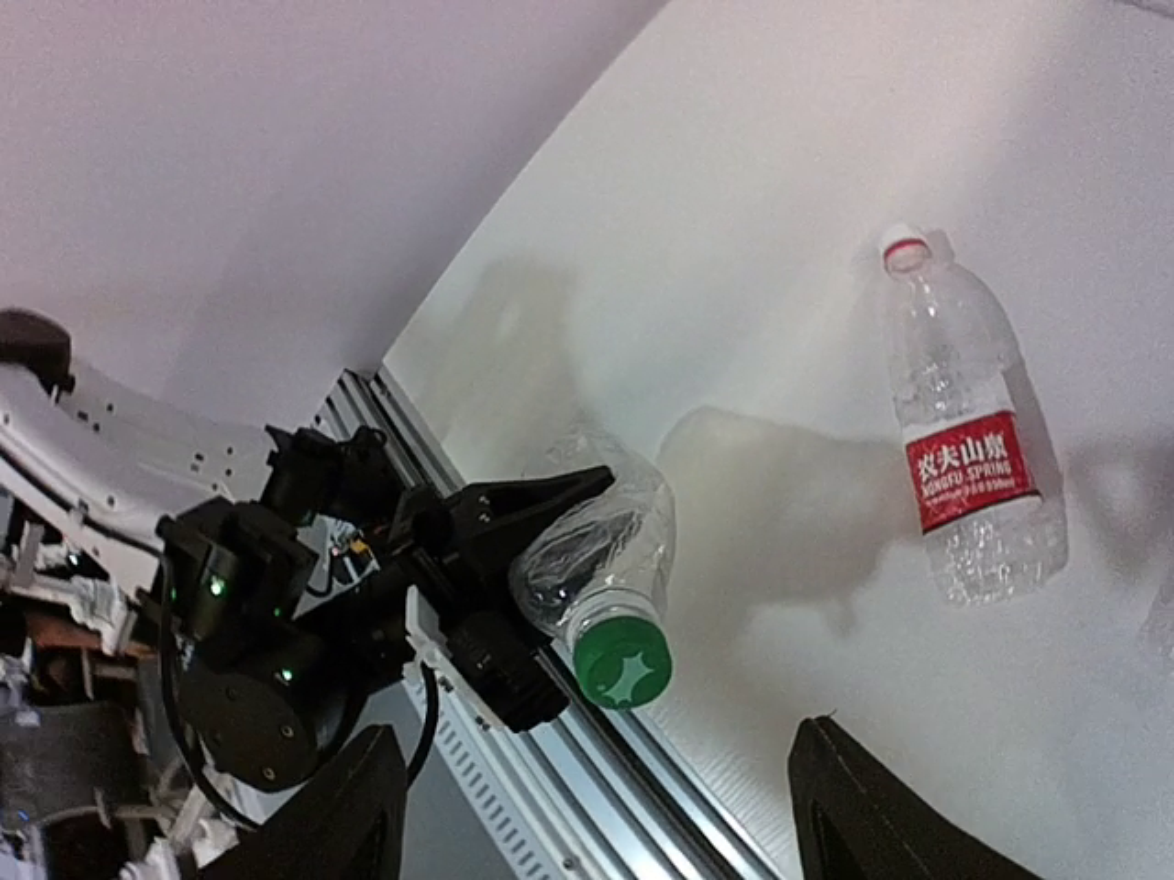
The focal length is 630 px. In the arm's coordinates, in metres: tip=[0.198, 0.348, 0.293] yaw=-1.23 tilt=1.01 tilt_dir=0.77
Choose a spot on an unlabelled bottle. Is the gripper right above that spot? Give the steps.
Unlabelled bottle: pixel (615, 532)
Going straight down, the gripper lands at: (878, 705)
Gap right in the image ≈ -0.076 m
Gap up in the image ≈ 0.087 m
Image right, in the arm's axes = (cos(yaw), sin(yaw)) = (cos(-1.23), sin(-1.23)) = (0.334, -0.942)
Image up, in the arm's axes = (-sin(yaw), cos(yaw)) = (0.942, 0.334)
Move = gap right × image right + gap up × image up = -0.076 × (0.334, -0.942) + 0.087 × (0.942, 0.334) = (0.057, 0.101) m
New position = tip + move = (0.198, 0.348) + (0.057, 0.101) = (0.255, 0.449) m
Length of the move = √(0.057² + 0.101²) = 0.116 m
Lined up (within 0.02 m)? 0.116 ≥ 0.02, so no
